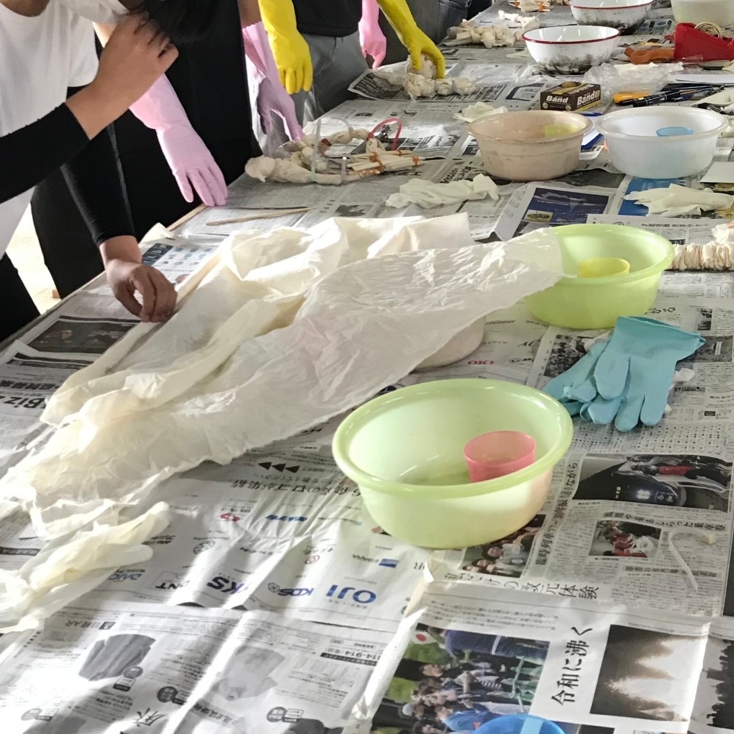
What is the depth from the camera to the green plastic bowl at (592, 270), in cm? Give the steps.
Edges: (526, 297), (656, 296)
Physical span across the line of sight ≈ 17.3 cm
Span in pixels = sqrt((656 - 526)^2 + (297 - 296)^2) = 130 px
Focal length ≈ 1180 px
Depth = focal length * physical span / span in pixels = 1180 * 17.3 / 130 = 157.0 cm
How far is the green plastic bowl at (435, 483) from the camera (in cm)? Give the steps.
Edges: (332, 442), (571, 442)
Physical span across the line of sight ≈ 24.9 cm
Span in pixels = 571 - 332 = 239 px
Depth = focal length * physical span / span in pixels = 1180 * 24.9 / 239 = 122.9 cm
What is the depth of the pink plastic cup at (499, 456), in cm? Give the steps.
Edges: (465, 461), (535, 444)
Physical span across the line of sight ≈ 7.3 cm
Span in pixels = sqrt((535 - 465)^2 + (461 - 444)^2) = 72 px
Depth = focal length * physical span / span in pixels = 1180 * 7.3 / 72 = 119.6 cm
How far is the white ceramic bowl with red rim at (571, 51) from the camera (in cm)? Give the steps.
Edges: (525, 44), (619, 36)
Physical span across the line of sight ≈ 24.8 cm
Span in pixels = sqrt((619 - 525)^2 + (44 - 36)^2) = 94 px
Depth = focal length * physical span / span in pixels = 1180 * 24.8 / 94 = 311.3 cm
